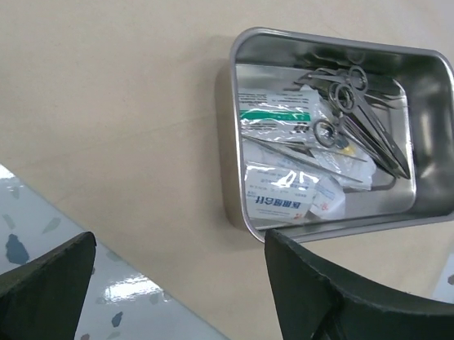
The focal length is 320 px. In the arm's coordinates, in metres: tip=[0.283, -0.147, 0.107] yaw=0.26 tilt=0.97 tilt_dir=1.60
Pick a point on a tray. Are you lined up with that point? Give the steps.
Tray: pixel (268, 57)
Where the gripper would land if lowered vertically: (144, 226)
Gap right in the image ≈ 0.098 m
Gap up in the image ≈ 0.140 m
Image right, in the arm's axes = (cos(yaw), sin(yaw)) = (cos(0.26), sin(0.26)) = (0.966, 0.257)
Image up, in the arm's axes = (-sin(yaw), cos(yaw)) = (-0.257, 0.966)
Move = gap right × image right + gap up × image up = 0.098 × (0.966, 0.257) + 0.140 × (-0.257, 0.966) = (0.059, 0.160) m
Goal = tip + move = (0.283, -0.147) + (0.059, 0.160) = (0.342, 0.013) m
Length of the move = √(0.059² + 0.160²) = 0.171 m
Lined up (within 0.02 m)? 0.171 ≥ 0.02, so no
